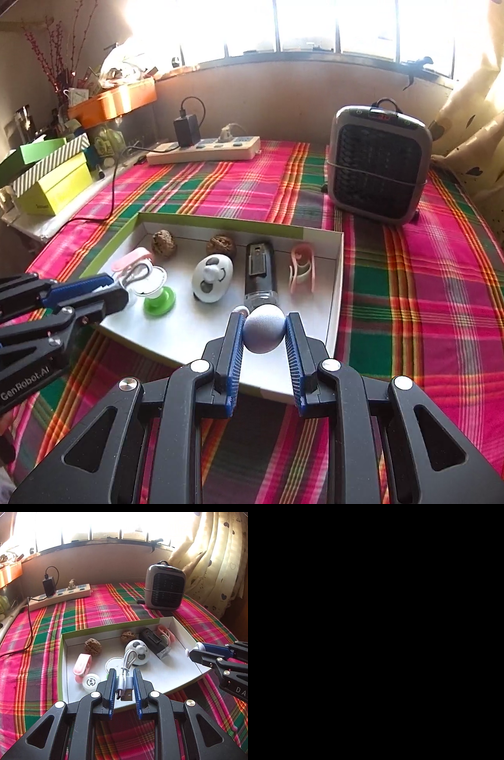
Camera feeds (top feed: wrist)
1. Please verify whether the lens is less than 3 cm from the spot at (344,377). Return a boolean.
False
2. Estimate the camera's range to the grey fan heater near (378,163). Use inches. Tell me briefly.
The estimated depth of the grey fan heater near (378,163) from the camera is 8.5 in.
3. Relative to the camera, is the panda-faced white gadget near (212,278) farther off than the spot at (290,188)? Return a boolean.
False
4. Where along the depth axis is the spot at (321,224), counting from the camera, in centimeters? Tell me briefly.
In camera coordinates, the spot at (321,224) has a depth of 27.3 cm.
